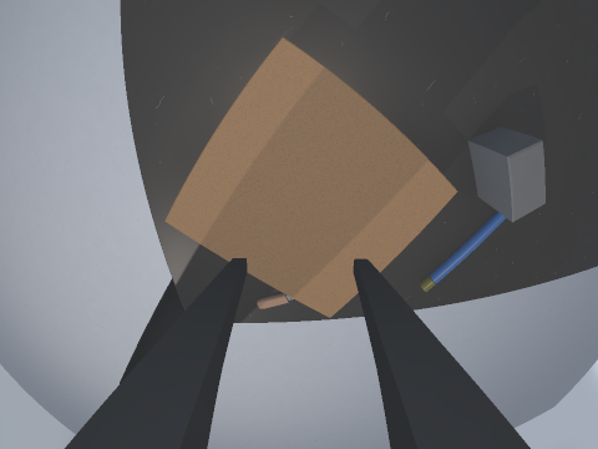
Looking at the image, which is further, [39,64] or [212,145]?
[39,64]

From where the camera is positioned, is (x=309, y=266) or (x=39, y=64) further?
(x=39, y=64)

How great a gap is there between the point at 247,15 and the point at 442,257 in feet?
0.968

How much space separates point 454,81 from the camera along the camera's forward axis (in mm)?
191

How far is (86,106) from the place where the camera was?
0.749 meters

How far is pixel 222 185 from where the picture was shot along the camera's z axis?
0.191 m

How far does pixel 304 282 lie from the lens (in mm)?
231

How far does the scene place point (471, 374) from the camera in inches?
61.36

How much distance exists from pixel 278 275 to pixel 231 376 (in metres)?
1.509

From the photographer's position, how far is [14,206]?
2.987 feet

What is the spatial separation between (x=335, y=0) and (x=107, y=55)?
3.118 ft

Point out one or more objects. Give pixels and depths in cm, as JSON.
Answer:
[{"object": "plug", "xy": [273, 301], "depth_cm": 28.3}, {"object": "marker", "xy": [464, 251], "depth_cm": 25.7}, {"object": "box", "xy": [308, 183], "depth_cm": 19.2}, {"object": "block", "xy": [508, 171], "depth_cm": 16.7}]

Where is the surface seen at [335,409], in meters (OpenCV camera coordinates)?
(0.257, 1.300, 1.644)

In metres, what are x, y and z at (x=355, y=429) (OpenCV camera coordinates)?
(0.474, 1.722, 1.862)

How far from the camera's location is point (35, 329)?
4.498 ft

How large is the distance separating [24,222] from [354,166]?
1673 mm

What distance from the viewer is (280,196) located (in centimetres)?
19.5

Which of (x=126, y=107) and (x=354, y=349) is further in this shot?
(x=354, y=349)
